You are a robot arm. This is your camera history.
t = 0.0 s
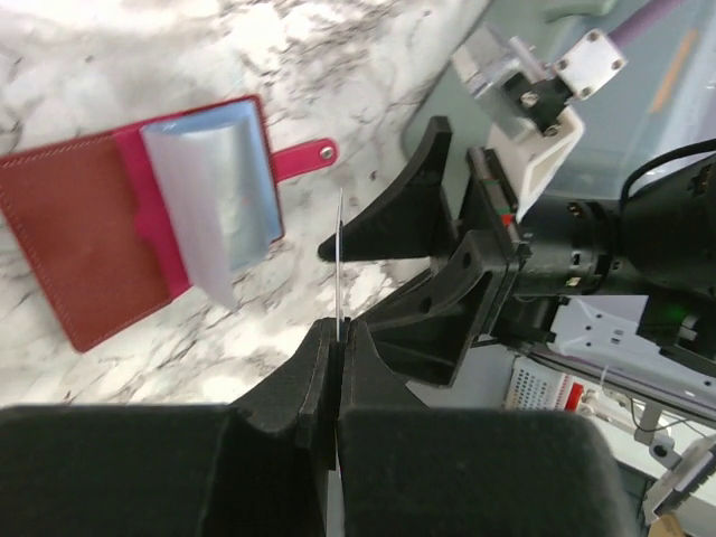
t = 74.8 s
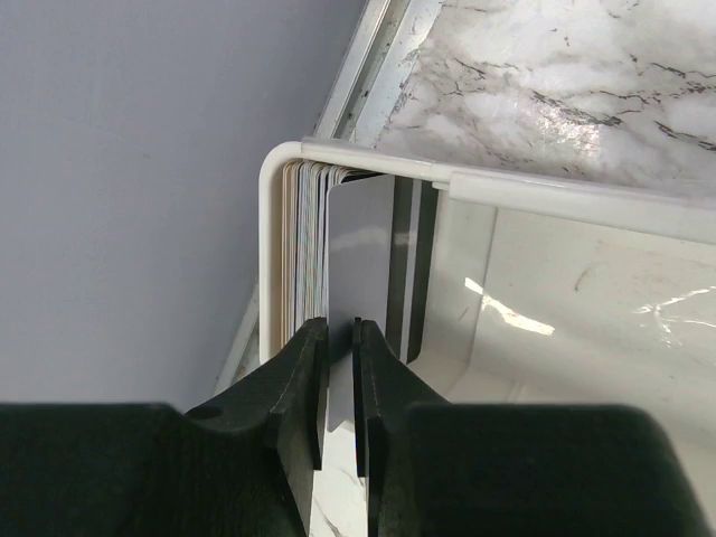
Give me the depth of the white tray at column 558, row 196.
103 millimetres.
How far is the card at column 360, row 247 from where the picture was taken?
146 millimetres.
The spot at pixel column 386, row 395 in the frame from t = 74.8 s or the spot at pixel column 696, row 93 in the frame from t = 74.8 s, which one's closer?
The spot at pixel column 386, row 395 in the frame from t = 74.8 s.
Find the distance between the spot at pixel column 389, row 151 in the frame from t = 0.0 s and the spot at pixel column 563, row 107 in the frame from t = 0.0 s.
248 millimetres.
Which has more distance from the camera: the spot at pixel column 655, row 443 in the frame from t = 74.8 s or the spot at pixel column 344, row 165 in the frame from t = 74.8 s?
The spot at pixel column 344, row 165 in the frame from t = 74.8 s.
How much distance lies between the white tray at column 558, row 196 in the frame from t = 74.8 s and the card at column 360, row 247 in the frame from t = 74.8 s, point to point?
64 millimetres.
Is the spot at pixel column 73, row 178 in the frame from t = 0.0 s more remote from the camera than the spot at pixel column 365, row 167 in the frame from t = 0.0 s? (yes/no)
No.
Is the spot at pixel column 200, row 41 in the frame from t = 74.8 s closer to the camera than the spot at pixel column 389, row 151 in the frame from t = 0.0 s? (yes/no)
Yes.
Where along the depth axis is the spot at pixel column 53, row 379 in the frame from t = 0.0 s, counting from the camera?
237 millimetres.
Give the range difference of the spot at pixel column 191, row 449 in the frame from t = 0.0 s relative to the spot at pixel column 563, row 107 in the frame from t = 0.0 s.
-149 millimetres.
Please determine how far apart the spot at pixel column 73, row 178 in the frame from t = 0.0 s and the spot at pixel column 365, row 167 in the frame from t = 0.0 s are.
240 millimetres.
